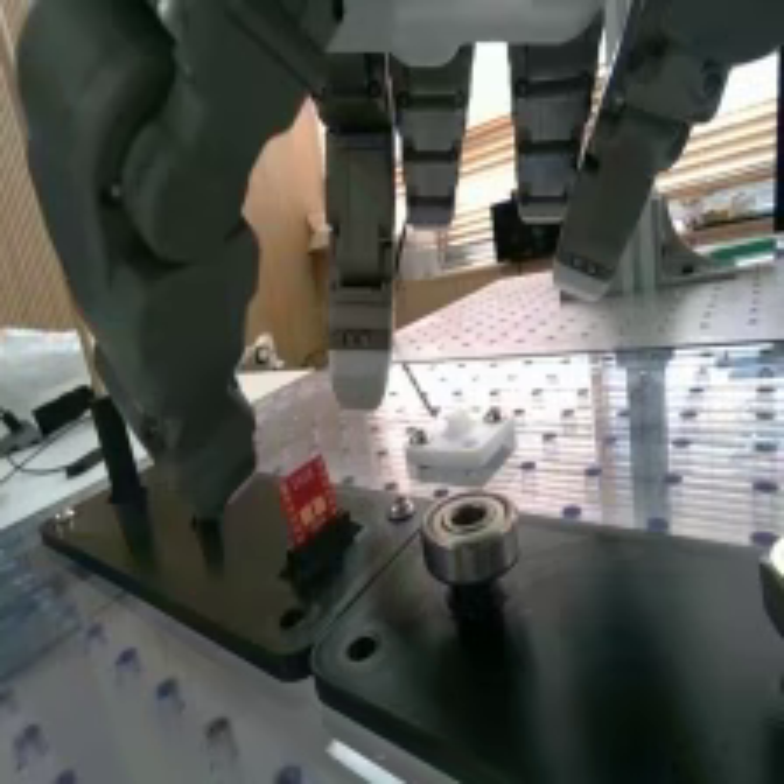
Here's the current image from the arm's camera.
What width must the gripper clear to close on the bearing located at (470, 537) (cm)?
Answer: Maybe 2.2 cm.
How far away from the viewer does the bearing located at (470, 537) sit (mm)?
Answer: Estimated at 111 mm.
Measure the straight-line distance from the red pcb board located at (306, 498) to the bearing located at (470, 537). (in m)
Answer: Estimated: 0.063 m.
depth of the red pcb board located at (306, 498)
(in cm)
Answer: About 15.4 cm.
